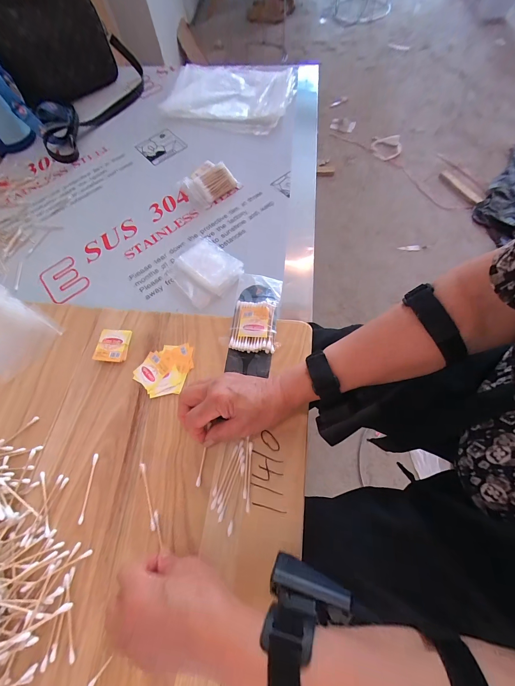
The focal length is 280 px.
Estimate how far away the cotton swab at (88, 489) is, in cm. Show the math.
Endpoints: (97, 453), (79, 526)
Real size ≈ 8.8 cm
Size in pixels = sqrt((97 - 79)^2 + (526 - 453)^2) = 75 px
Distance = focal length * real size / size in pixels = 280 * 8.8 / 75 = 32.9 cm
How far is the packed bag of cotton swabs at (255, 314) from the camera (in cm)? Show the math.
Endpoints: (258, 275), (248, 353)
Real size ≈ 11.2 cm
Size in pixels = sqrt((258 - 248)^2 + (353 - 275)^2) = 79 px
Distance = focal length * real size / size in pixels = 280 * 11.2 / 79 = 39.7 cm
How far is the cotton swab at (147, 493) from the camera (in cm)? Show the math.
Endpoints: (141, 462), (154, 531)
Real size ≈ 8.0 cm
Size in pixels = sqrt((154 - 141)^2 + (531 - 462)^2) = 70 px
Distance = focal length * real size / size in pixels = 280 * 8.0 / 70 = 32.0 cm
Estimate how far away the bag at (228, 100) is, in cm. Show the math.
Endpoints: (163, 101), (290, 103)
Real size ≈ 31.6 cm
Size in pixels = sqrt((290 - 163)^2 + (103 - 101)^2) = 127 px
Distance = focal length * real size / size in pixels = 280 * 31.6 / 127 = 69.7 cm
